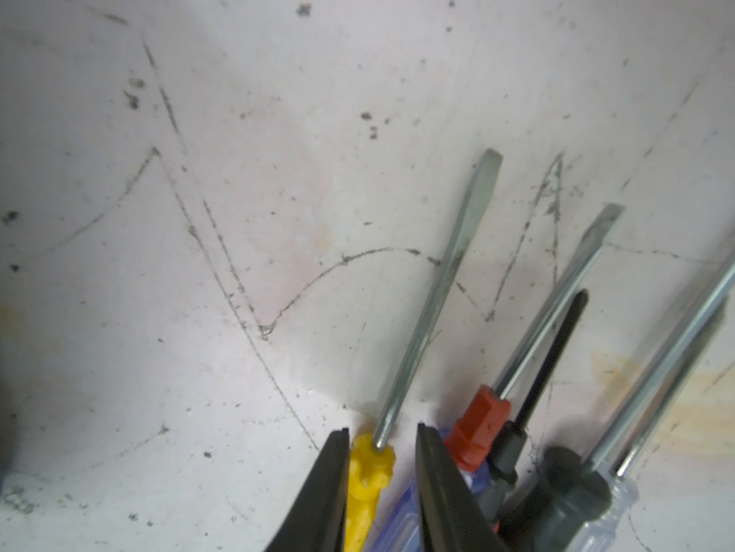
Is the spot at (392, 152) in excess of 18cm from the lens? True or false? False
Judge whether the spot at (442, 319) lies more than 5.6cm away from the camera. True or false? True
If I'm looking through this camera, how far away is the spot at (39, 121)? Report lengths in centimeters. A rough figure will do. 8
